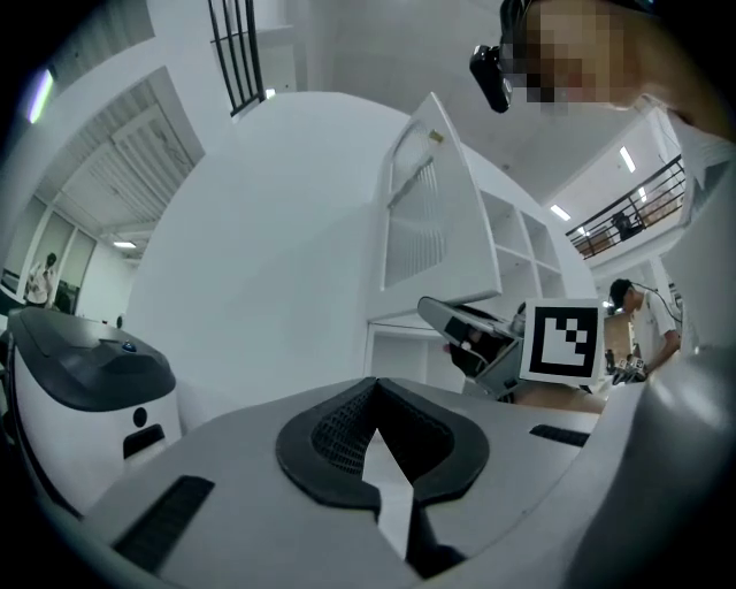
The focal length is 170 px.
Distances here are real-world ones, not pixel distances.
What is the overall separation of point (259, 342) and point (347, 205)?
70.8 cm

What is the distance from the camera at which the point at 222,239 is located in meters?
0.641

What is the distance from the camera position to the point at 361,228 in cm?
75.6

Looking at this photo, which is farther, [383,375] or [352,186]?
[352,186]

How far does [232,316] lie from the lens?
57.3cm

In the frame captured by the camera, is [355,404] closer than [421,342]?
Yes

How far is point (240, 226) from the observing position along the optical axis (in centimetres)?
67.0

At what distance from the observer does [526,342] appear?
0.103 meters

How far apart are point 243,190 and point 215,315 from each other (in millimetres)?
661

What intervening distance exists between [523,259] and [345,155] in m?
1.086

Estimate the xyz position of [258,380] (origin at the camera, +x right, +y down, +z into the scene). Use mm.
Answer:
(-408, 313, 529)

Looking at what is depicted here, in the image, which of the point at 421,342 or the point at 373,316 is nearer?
the point at 373,316

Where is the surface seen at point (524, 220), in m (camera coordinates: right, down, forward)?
(0.823, -0.395, 0.704)

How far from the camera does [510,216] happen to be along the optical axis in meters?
0.696

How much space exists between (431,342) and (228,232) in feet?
3.309

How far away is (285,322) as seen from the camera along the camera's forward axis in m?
0.599

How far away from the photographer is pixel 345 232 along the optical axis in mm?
735

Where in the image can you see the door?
(443, 208)
